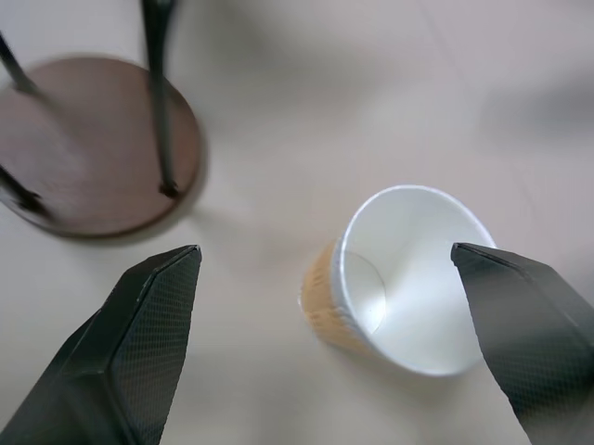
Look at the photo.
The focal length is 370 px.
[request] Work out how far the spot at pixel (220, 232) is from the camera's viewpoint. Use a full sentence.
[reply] The spot at pixel (220, 232) sits 20.9 centimetres from the camera.
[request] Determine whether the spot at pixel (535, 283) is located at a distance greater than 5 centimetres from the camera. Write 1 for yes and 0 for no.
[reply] 1
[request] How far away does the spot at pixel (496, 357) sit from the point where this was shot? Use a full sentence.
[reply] The scene depth at the spot at pixel (496, 357) is 7.9 centimetres.
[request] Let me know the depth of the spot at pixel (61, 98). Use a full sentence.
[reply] The spot at pixel (61, 98) lies at roughly 20.3 centimetres from the camera.
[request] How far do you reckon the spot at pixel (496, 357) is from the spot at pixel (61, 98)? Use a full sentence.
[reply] distance from the spot at pixel (496, 357) to the spot at pixel (61, 98) is roughly 23.6 centimetres
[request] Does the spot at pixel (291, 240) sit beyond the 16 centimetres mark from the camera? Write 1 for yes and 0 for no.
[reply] 1
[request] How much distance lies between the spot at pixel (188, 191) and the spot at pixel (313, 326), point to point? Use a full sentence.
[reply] In the real scene, the spot at pixel (188, 191) and the spot at pixel (313, 326) are separated by 10.4 centimetres, point to point.
